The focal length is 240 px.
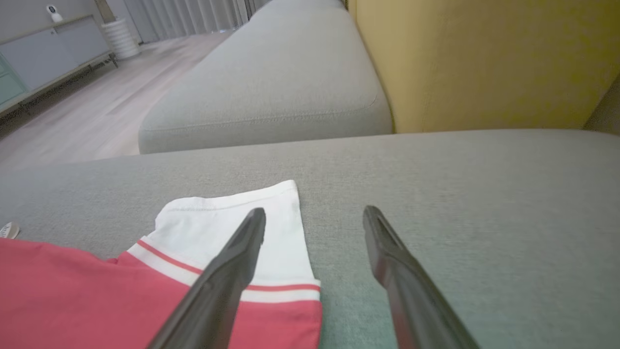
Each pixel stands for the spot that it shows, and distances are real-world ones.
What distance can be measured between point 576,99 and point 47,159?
1.978 meters

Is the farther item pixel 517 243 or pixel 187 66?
pixel 187 66

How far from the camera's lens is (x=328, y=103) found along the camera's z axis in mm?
480

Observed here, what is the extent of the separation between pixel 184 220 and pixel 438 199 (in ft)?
0.761

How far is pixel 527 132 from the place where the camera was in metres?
0.304

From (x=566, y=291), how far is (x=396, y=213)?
0.118 metres

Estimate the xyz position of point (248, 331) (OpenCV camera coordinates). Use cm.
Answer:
(-3.7, 9.5, 13.8)

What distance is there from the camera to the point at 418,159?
26.4 cm

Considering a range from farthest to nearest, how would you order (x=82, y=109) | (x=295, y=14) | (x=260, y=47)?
(x=82, y=109) > (x=295, y=14) > (x=260, y=47)

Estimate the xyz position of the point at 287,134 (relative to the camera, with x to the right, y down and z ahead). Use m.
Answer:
(-0.044, -0.077, 0.481)

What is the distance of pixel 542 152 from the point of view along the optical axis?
0.258 m

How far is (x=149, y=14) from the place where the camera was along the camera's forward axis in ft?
10.618

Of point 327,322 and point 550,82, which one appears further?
point 550,82

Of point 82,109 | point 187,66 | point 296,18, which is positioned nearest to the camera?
point 296,18

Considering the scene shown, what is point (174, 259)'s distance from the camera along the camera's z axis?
18.9 centimetres

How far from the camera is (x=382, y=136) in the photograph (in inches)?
12.77

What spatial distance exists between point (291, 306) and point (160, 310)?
0.092 m

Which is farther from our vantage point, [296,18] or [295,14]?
[295,14]

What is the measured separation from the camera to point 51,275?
188 millimetres

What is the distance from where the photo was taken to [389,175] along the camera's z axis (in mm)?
246

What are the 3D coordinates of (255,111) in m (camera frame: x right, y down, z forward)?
(-0.108, -0.124, 0.490)

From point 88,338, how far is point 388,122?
1.689ft

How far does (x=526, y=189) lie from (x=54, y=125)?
234.9 centimetres
